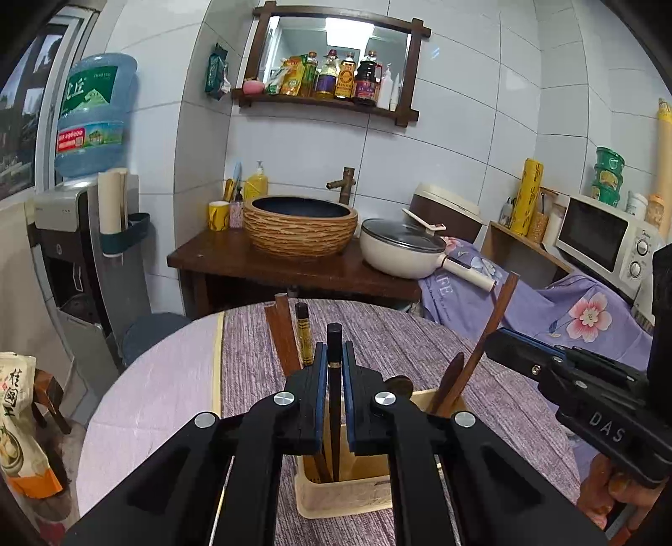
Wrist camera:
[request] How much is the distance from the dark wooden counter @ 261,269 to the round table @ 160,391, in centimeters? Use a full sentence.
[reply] A string stretched from the dark wooden counter @ 261,269 to the round table @ 160,391 would measure 46 centimeters.
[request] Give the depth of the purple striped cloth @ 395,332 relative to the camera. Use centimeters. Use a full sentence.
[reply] In camera coordinates, the purple striped cloth @ 395,332 has a depth of 53 centimeters.
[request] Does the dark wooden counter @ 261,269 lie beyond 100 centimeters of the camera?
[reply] no
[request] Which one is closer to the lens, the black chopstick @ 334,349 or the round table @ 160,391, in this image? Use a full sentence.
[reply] In the comparison between the black chopstick @ 334,349 and the round table @ 160,391, the closer to the camera is the black chopstick.
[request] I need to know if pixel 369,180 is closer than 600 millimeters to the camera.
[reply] no
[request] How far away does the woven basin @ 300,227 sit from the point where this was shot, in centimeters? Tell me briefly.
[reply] The depth of the woven basin @ 300,227 is 68 centimeters.
